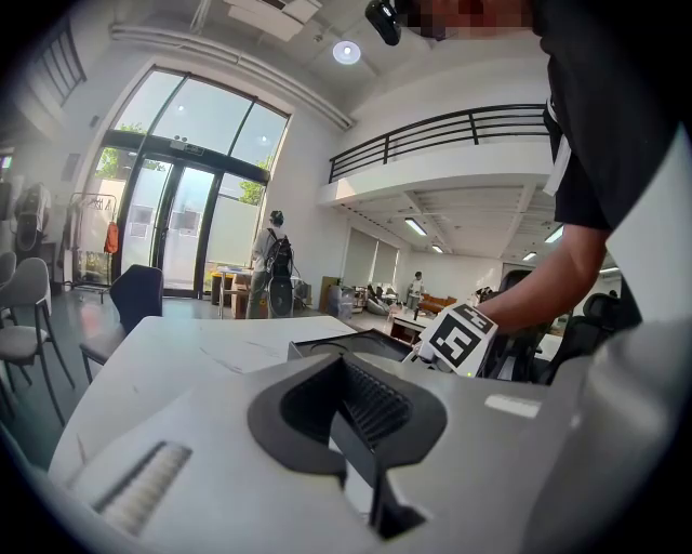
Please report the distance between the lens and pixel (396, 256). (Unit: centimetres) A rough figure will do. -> 652
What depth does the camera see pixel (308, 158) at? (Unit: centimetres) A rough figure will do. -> 349
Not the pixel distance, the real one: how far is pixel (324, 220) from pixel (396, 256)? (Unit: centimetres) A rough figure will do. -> 365
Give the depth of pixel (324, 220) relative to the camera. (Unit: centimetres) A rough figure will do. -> 414
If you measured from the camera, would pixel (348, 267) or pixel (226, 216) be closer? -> pixel (226, 216)
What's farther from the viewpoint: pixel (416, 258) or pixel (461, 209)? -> pixel (416, 258)
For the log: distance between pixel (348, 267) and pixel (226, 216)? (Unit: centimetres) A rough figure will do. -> 362
